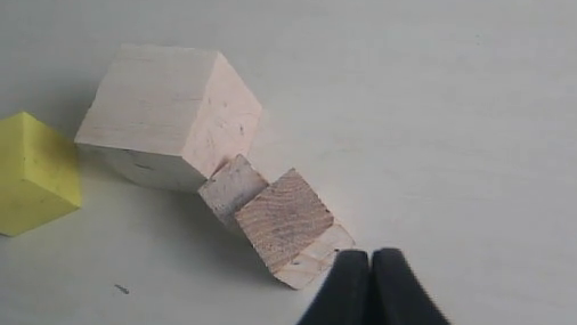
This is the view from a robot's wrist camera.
Prompt: fingertips to the pale wooden cube at (173, 114) under 0.6 m?
Response: yes

Prompt: If we only count the gripper's forward direction, how far is the large cube at (39, 162) from the fingertips? Tell me briefly.
Response: About 0.279 m along the axis.

Prompt: On which side, left or right, of the fingers is the large cube at (39, 162)? Tell me briefly.
Response: Hmm, left.

